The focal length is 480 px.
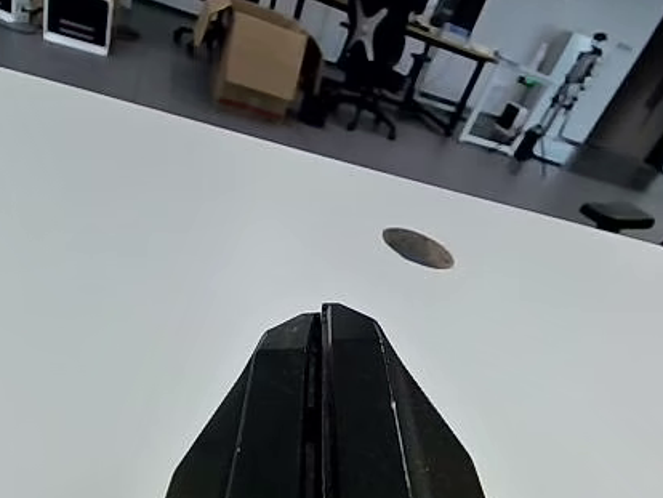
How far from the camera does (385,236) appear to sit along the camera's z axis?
1.259ft

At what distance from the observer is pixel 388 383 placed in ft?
0.226

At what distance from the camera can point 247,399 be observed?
66 mm

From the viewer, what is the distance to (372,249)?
1.186ft

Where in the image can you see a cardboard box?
[258, 55]

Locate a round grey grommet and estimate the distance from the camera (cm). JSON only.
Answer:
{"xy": [415, 249], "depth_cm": 38.6}
